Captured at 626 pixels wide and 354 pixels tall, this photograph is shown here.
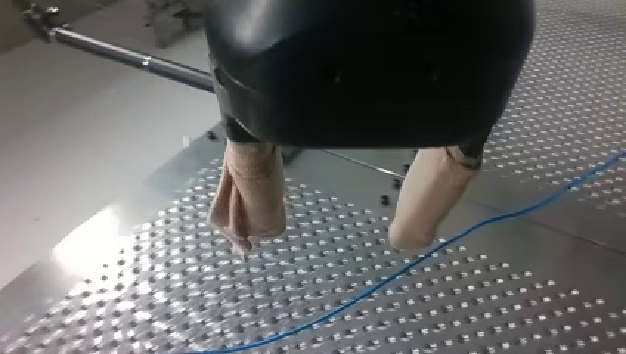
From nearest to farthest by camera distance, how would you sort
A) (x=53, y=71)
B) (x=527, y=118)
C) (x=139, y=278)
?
1. (x=139, y=278)
2. (x=527, y=118)
3. (x=53, y=71)

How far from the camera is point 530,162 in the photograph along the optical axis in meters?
0.521

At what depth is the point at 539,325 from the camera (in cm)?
36.9

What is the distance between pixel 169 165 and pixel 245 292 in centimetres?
21.1

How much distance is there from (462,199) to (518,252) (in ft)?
0.265

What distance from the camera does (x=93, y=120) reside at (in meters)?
1.965

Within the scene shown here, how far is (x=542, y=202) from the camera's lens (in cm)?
47.3

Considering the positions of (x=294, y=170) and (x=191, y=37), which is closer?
(x=294, y=170)

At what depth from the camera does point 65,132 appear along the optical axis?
189.5cm

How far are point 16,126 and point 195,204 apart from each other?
1886 mm

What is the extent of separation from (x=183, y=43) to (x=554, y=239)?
2.260 meters

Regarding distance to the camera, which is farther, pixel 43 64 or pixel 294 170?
pixel 43 64

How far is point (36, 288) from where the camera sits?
403 millimetres

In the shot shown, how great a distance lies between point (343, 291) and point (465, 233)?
136mm

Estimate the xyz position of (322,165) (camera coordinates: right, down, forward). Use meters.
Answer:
(0.005, -0.029, 0.524)

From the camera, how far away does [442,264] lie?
1.362ft

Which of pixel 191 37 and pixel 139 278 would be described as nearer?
pixel 139 278

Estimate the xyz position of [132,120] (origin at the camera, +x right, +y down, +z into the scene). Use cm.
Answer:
(-81.2, -30.9, 196.6)

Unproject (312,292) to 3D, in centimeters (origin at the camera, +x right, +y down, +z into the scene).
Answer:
(-0.5, 9.0, 39.5)

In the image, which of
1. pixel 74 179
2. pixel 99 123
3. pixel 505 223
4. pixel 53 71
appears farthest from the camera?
pixel 53 71

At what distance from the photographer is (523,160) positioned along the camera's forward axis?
0.525 metres

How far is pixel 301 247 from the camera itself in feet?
1.425

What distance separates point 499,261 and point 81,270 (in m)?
0.387
